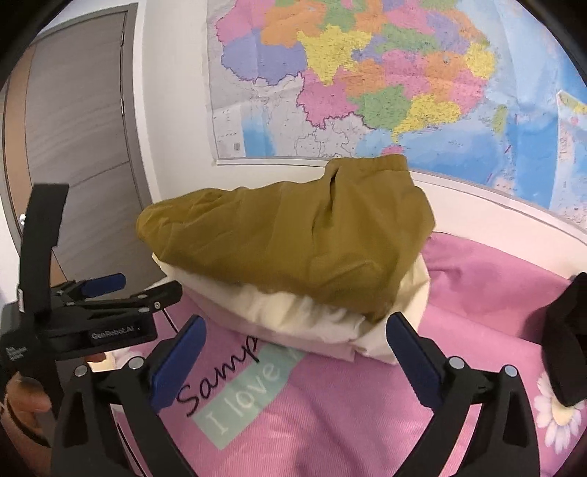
Which is closest to the camera between the folded mustard garment near (293, 249) and the pink sheet near (458, 279)? Reply in plain English.
Closer: the folded mustard garment

Find the depth of pixel (306, 346). Roughly is fine. Reply in plain English.
Somewhere near 22 cm.

Let me know the depth of pixel (446, 199). Roughly is fine. Reply in plain English.
Approximately 27 cm.

Which is the closer of the two, pixel (191, 80) or pixel (288, 411)? Reply in plain English.
Pixel (288, 411) is closest.

Find the depth of pixel (294, 335). Roughly is fine. Reply in plain English.
I'd estimate 21 cm.

